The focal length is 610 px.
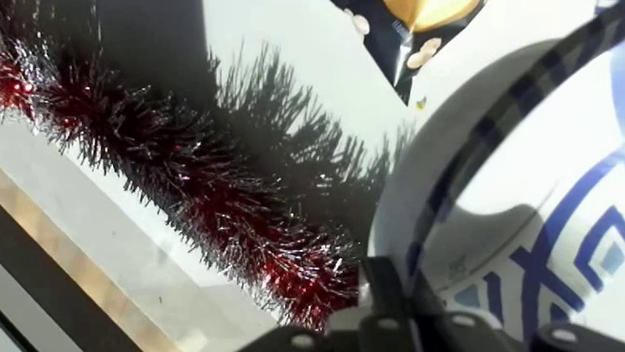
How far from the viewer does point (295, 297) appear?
17.04 inches

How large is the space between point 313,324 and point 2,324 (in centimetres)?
32.3

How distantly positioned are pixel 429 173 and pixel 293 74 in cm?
28.9

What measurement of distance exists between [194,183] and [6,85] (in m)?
0.21

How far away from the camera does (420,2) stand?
32.4 cm

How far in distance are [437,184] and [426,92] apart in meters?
0.24

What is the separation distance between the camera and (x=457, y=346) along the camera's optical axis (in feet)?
0.39

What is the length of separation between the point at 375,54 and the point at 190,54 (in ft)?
0.57

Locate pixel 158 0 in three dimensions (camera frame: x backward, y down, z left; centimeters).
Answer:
(-47.8, -13.4, 11.8)

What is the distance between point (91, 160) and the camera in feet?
1.65

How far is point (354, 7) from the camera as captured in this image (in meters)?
0.35

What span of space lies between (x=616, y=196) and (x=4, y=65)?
498 millimetres

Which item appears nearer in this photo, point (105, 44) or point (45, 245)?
point (105, 44)

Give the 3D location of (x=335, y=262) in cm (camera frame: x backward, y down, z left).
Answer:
(-42.5, 6.1, -1.6)

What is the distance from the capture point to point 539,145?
20.0 cm

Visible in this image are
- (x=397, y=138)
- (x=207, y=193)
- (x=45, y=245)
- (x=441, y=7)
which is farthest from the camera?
(x=45, y=245)

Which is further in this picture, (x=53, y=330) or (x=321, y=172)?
(x=53, y=330)

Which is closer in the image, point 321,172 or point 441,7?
point 441,7

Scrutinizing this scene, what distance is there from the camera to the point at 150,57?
494mm

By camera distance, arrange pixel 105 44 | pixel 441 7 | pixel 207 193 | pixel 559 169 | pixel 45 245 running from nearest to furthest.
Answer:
1. pixel 559 169
2. pixel 441 7
3. pixel 207 193
4. pixel 105 44
5. pixel 45 245

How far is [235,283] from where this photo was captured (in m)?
0.47

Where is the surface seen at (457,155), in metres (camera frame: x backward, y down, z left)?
(-0.149, -0.005, -0.034)

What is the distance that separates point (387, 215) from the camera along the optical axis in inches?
6.64
